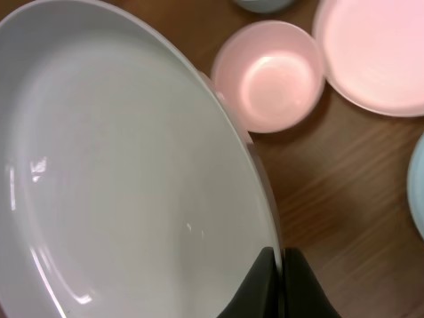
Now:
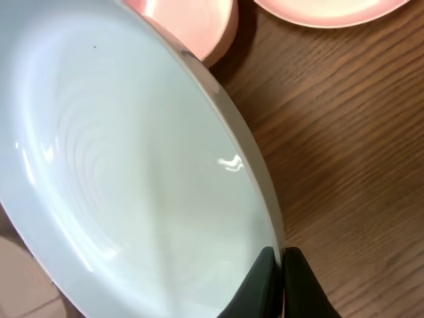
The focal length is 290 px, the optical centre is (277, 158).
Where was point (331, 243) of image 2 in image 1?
[398, 267]
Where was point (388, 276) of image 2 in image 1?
out of view
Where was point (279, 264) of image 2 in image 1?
on the gripper
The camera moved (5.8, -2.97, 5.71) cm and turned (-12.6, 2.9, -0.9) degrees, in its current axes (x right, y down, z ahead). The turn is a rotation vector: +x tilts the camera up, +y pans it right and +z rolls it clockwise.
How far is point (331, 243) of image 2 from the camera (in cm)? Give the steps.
Same point in image 1: (398, 267)
Lens distortion: small
Corrected for the turn = (398, 267) rotated by (12.6, -2.9, 0.9) degrees = (374, 199)
Parallax in y = 199 - 243 = -44 px
Pixels from centre = 199 - 158 = 41 px
Depth = (focal length * move down - pixels from centre * move ahead) / parallax = (290 * (-2.97) - 41 * 5.71) / (-44) = (-861.3 - 234.11) / (-44) = -1095.41 / (-44) = 24.9 cm
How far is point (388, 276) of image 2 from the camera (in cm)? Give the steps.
Same point in image 1: out of view, so can't triangulate
Depth ~ 24.7 cm
